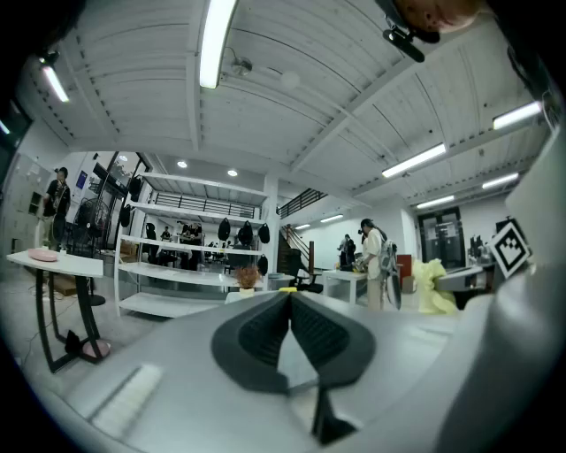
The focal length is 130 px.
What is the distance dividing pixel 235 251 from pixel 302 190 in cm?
516.9

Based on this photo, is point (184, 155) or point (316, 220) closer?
point (184, 155)

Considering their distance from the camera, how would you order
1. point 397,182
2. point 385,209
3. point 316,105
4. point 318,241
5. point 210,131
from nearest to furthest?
point 316,105 → point 210,131 → point 397,182 → point 385,209 → point 318,241

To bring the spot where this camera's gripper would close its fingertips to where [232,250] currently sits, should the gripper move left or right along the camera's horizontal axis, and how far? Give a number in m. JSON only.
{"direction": "left", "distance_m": 0.673}

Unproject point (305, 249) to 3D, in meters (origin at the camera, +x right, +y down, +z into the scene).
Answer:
(0.832, 1.025, 5.685)

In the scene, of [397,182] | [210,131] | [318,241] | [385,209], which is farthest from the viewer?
[318,241]

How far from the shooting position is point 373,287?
1.451 m

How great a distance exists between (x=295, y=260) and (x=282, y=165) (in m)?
1.995

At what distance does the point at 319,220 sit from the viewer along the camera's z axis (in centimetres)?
622.3

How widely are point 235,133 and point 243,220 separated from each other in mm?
1542

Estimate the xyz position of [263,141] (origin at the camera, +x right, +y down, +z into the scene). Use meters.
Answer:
(-0.394, -1.490, 2.110)

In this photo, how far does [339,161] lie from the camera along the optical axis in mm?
2531

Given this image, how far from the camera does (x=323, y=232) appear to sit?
589.1 cm

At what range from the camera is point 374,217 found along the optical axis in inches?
159.48

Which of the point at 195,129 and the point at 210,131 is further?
the point at 210,131

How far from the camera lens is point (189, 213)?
1.406m

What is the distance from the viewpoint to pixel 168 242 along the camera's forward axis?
1241 mm

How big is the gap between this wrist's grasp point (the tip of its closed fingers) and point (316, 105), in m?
2.148

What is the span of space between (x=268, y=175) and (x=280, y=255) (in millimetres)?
3320

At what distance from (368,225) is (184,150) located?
10.672ft

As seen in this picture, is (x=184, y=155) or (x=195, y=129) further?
(x=184, y=155)

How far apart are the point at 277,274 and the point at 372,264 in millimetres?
1290

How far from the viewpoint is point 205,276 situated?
5.133ft

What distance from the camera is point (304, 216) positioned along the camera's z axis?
249.42 inches

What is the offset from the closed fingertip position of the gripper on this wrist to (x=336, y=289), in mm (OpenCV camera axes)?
(1270, 1590, 2985)

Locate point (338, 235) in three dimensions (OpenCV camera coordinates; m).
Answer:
(2.102, 0.420, 5.188)

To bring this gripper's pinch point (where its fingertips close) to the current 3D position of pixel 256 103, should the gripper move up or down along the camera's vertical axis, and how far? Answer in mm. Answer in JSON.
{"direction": "up", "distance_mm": 1684}
